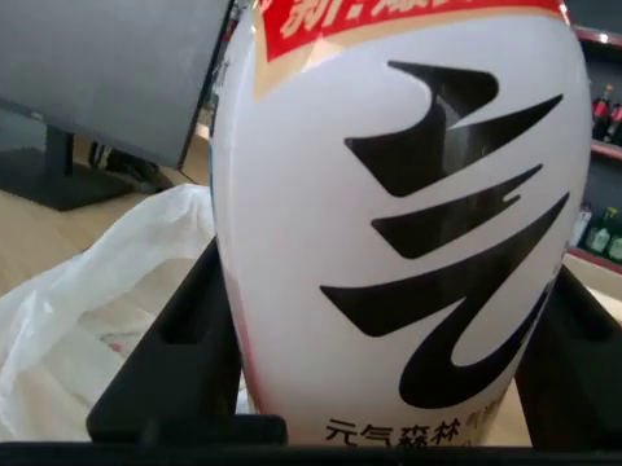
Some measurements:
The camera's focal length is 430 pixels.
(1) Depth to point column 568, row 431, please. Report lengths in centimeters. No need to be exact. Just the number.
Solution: 7
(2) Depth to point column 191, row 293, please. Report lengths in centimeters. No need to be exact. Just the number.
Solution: 9
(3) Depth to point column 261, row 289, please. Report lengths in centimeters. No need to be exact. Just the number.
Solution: 7
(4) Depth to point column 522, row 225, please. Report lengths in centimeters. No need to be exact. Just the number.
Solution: 6
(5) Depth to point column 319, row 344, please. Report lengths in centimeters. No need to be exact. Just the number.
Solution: 7
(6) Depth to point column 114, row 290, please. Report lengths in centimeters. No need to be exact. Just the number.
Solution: 46
